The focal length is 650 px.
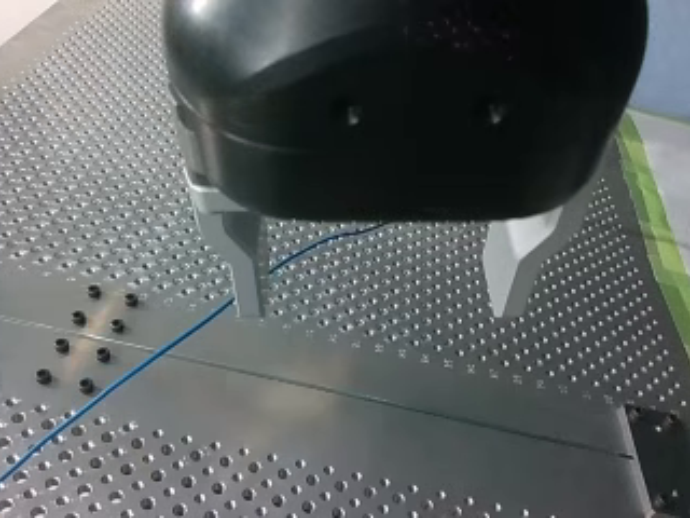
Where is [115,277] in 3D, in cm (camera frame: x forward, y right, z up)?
(54.4, -19.2, -1.5)

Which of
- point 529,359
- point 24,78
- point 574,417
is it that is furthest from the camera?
point 24,78

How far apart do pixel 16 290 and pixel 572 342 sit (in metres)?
0.479

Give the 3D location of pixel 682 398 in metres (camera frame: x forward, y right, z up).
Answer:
(0.578, 0.294, -0.122)

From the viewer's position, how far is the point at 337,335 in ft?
1.793

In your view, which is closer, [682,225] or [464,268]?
[464,268]

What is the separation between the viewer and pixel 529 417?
1.719 ft

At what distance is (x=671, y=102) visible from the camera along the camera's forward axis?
3.938ft

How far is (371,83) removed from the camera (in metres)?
0.094

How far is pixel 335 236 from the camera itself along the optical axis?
0.648 m

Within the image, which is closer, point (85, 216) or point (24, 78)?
point (85, 216)

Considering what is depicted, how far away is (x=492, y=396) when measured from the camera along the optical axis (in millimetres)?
533

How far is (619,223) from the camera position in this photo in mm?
781

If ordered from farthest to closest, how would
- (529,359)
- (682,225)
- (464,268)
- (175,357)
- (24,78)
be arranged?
(682,225)
(24,78)
(464,268)
(529,359)
(175,357)

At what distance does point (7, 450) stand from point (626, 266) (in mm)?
611

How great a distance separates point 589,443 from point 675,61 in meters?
0.970

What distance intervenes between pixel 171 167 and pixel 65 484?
14.29 inches

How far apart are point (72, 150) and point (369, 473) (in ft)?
1.459

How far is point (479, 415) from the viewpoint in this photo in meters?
0.515

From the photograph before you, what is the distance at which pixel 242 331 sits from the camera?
0.527 m

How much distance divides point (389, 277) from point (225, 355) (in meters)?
0.186

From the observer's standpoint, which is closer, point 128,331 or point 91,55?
point 128,331

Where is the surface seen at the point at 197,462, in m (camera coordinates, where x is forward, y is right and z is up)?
(0.431, -0.098, -0.136)
